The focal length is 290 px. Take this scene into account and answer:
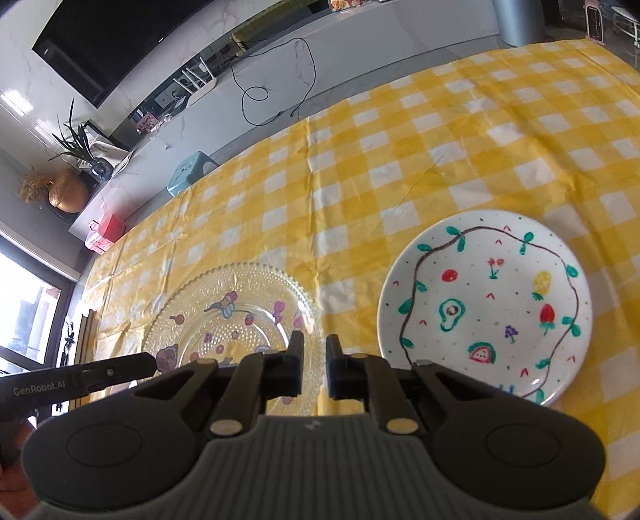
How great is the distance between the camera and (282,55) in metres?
1.07

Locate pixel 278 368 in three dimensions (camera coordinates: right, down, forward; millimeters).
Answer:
(-12, 32, 94)

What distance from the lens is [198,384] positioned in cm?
7.4

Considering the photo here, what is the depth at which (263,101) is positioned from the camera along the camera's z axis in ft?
4.12

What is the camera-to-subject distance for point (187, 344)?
7.37 inches

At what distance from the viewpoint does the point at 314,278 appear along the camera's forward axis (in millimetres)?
253

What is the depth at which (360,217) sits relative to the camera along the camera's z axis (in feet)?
0.85

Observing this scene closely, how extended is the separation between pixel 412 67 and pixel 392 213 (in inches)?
47.21

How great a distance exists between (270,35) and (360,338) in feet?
5.24

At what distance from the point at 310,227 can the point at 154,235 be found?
326 millimetres

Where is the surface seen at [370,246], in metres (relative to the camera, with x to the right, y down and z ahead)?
(0.045, -0.019, 0.240)

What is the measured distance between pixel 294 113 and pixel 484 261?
1.31 meters

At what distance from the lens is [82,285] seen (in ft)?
6.22

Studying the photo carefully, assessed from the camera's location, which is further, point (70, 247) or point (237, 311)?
point (70, 247)

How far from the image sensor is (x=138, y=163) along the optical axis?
4.758 ft

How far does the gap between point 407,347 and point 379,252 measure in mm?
82

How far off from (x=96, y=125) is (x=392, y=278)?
2.12m

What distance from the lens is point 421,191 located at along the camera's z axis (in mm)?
240

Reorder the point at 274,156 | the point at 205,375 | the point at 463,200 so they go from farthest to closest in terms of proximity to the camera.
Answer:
the point at 274,156, the point at 463,200, the point at 205,375

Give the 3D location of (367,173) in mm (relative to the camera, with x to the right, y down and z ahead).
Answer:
(52, -94, 280)

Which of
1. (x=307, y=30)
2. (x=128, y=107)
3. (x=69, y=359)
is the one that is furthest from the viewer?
(x=128, y=107)

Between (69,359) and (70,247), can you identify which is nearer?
(69,359)

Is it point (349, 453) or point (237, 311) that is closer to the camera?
point (349, 453)
